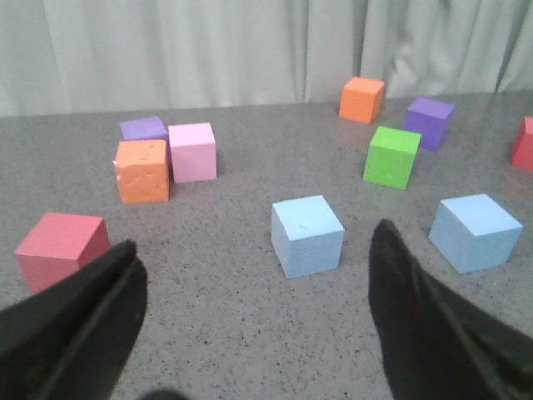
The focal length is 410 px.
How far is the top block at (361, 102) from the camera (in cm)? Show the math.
Physical size: about 7.9 cm
Endpoints: (357, 121), (366, 79)
Size in pixels = sqrt((366 - 357)^2 + (121 - 79)^2) = 43 px
Depth = focal length * physical size / size in pixels = 410 * 7.9 / 43 = 75.3 cm
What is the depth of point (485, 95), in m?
0.860
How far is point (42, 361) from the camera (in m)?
0.068
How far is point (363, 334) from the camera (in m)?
0.386
